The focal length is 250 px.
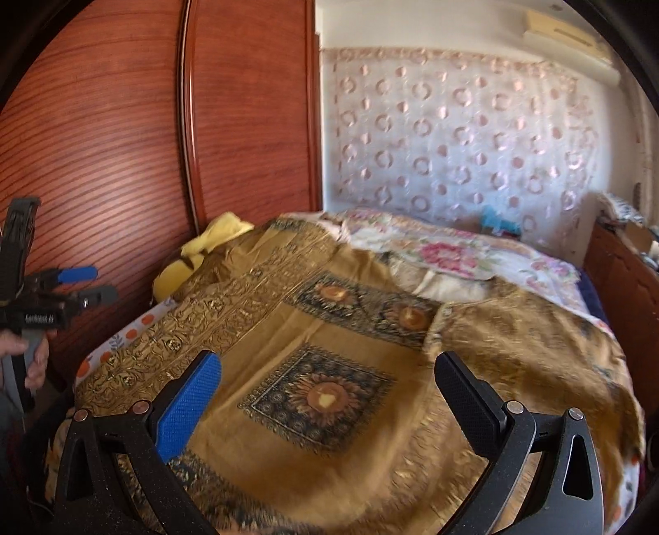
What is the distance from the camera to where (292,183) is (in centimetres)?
118.6

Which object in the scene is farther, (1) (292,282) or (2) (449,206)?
(2) (449,206)

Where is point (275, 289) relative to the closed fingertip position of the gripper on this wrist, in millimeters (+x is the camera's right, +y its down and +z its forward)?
(-72, -23, 205)

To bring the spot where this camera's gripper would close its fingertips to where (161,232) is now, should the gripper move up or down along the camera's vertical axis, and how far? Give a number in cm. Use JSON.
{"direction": "up", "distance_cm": 20.4}

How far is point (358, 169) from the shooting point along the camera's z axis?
2.043 m

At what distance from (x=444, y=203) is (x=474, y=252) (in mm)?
963

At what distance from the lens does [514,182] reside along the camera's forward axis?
140.2cm

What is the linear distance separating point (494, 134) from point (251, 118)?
5.359 ft

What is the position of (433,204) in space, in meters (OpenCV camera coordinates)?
(0.843, -0.605, 1.847)

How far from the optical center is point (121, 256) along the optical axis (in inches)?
24.93

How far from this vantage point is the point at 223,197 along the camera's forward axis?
34.24 inches

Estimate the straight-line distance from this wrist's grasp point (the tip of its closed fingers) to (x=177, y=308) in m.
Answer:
0.250

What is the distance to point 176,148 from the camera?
0.684 metres

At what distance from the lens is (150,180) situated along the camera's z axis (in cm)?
64.6

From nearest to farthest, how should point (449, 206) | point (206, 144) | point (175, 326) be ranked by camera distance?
point (175, 326) < point (206, 144) < point (449, 206)

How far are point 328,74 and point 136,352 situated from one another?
2.391m

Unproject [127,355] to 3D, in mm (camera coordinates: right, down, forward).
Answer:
(-237, 89, 220)

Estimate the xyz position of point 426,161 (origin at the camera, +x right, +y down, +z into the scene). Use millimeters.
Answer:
(757, -920, 1715)

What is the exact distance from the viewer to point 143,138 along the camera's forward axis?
56.2 cm

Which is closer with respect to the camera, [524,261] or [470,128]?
[524,261]

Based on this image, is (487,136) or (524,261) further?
(487,136)

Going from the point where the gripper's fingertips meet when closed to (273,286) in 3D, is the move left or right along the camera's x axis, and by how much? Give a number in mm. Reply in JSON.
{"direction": "left", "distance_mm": 76}

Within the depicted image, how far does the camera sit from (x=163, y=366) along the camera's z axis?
22.3cm

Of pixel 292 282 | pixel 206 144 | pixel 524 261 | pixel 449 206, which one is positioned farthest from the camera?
pixel 449 206

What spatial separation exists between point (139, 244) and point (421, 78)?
205.6 cm

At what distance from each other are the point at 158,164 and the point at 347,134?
1.703 meters

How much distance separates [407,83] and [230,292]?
2.033 meters
